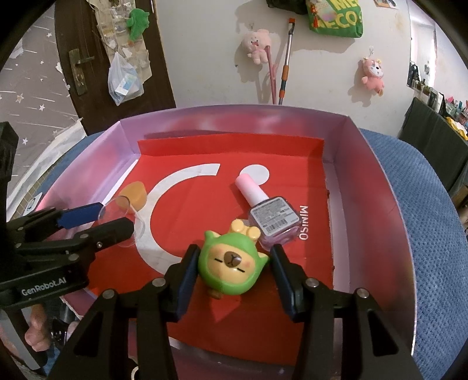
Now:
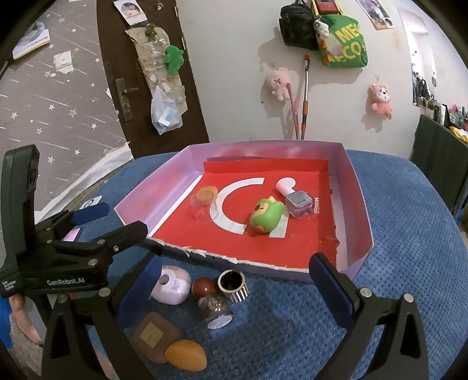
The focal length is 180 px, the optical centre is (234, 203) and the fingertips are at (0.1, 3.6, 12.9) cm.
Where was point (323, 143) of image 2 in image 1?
[318, 113]
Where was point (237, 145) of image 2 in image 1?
[187, 113]
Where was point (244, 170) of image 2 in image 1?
[192, 151]
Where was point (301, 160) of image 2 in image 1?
[281, 137]
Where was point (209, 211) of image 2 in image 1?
[134, 224]
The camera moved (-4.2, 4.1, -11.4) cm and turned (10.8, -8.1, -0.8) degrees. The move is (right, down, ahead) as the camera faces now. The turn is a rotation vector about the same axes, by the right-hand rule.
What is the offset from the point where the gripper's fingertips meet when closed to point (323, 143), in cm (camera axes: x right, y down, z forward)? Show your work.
Match in image 1: (318, 113)
Lens distortion: too large to triangulate
Estimated depth ≈ 26.9 cm
Right of the camera ≈ 15.3 cm
Down from the camera ≈ -10.3 cm
Offset = (right, down, depth) - fingertips = (15.3, -10.3, 26.9) - (0.1, 3.6, 12.9) = (15.2, -13.9, 14.0) cm
Is that point where the fingertips would close? no
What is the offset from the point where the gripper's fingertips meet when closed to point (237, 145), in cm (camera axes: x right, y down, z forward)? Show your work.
Match in image 1: (187, 113)
Lens distortion: too large to triangulate
Estimated depth ≈ 33.4 cm
Right of the camera ≈ 0.5 cm
Down from the camera ≈ -11.2 cm
Offset = (right, down, depth) - fingertips = (0.5, -11.2, 33.4) - (0.1, 3.6, 12.9) = (0.4, -14.8, 20.5) cm
Is that point where the fingertips would close? no
